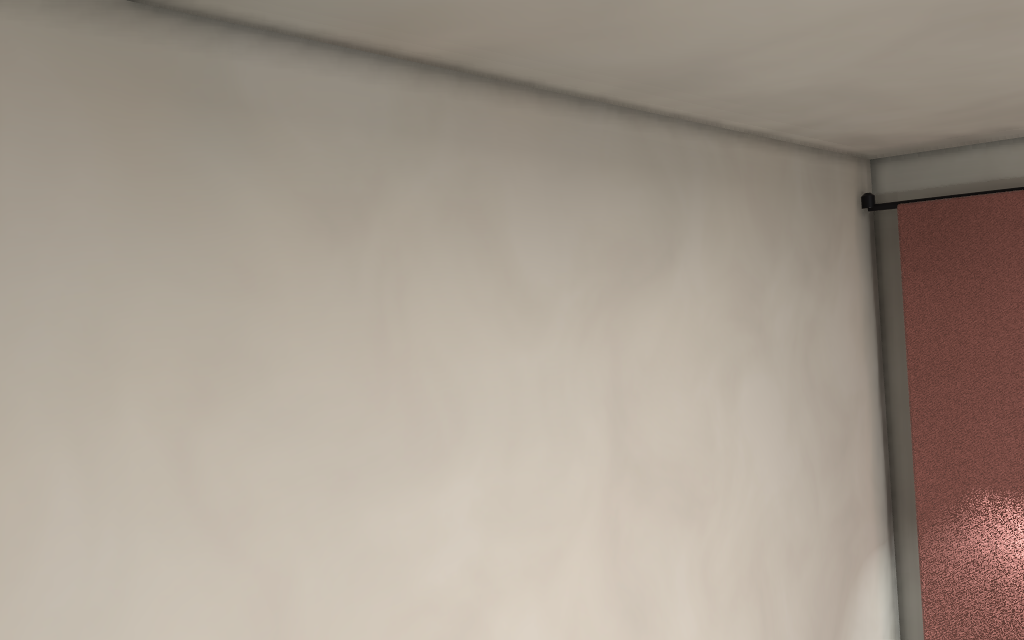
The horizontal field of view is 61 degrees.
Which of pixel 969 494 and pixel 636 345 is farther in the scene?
pixel 969 494

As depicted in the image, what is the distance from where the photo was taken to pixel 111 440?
0.884 meters

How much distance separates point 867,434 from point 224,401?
2.369 meters

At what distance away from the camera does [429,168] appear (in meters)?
1.264

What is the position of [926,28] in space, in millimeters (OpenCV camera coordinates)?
(614, -431, 1288)

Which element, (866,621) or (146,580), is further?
(866,621)

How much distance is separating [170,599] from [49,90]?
53.5 cm

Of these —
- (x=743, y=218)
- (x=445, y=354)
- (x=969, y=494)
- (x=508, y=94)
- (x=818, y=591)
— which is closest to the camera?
(x=445, y=354)

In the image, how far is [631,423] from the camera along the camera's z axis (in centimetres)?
167.6

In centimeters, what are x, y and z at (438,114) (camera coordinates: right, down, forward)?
(-10.8, -30.3, 128.3)

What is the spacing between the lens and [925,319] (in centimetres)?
271.8

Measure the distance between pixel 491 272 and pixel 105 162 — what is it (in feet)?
2.022

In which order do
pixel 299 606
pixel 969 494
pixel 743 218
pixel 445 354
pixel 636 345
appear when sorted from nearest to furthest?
1. pixel 299 606
2. pixel 445 354
3. pixel 636 345
4. pixel 743 218
5. pixel 969 494

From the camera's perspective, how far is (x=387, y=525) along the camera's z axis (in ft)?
3.850

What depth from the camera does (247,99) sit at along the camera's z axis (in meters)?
1.026

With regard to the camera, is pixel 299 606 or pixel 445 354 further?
pixel 445 354

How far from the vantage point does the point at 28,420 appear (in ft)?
2.699

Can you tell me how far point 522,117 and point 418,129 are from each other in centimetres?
25.4

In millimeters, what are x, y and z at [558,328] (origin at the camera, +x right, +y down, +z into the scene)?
(80, 15, 1500)

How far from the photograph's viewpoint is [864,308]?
2.844m

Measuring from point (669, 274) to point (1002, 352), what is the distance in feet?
4.547

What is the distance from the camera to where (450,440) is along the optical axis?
1277 millimetres

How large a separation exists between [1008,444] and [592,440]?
1.699 meters
